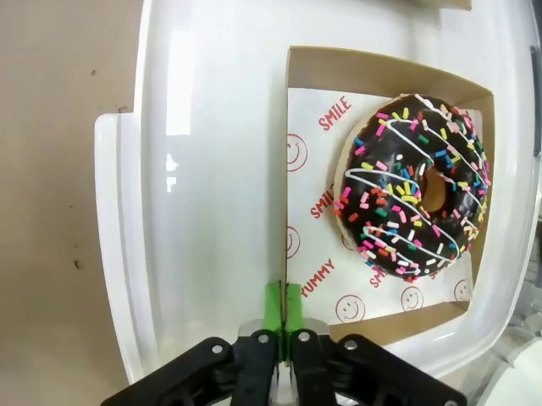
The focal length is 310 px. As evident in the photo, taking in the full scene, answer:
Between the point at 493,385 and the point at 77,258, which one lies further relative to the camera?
the point at 493,385

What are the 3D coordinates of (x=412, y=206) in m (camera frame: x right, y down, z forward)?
(0.059, -0.001, 0.119)

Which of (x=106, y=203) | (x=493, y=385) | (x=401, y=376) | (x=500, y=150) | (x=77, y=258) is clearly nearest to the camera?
(x=401, y=376)

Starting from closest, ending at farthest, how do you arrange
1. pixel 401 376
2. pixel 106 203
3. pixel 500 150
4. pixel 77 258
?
pixel 401 376
pixel 106 203
pixel 77 258
pixel 500 150

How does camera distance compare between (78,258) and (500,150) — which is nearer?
(78,258)

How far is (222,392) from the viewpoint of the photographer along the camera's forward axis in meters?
0.091

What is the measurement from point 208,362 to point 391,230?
0.086m

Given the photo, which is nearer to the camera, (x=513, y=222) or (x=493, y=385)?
(x=513, y=222)

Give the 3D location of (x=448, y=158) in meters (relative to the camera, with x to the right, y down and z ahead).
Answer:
(0.080, -0.023, 0.121)

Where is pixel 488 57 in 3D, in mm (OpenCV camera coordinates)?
(162, -113, 167)

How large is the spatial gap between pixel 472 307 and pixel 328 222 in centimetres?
17.1

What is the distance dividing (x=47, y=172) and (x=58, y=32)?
7.3cm

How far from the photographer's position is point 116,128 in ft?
0.342

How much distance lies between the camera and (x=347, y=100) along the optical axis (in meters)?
0.137

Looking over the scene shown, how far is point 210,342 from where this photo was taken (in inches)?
3.76

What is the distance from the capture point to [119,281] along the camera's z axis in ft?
0.380

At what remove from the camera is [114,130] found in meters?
0.104

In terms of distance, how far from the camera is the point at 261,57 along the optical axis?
0.130 metres

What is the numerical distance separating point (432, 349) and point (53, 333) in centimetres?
26.5

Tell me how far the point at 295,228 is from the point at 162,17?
12.0 cm

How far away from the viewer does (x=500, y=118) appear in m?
0.180

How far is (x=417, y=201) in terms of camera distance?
12.0 centimetres

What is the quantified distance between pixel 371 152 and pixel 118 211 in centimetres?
10.3
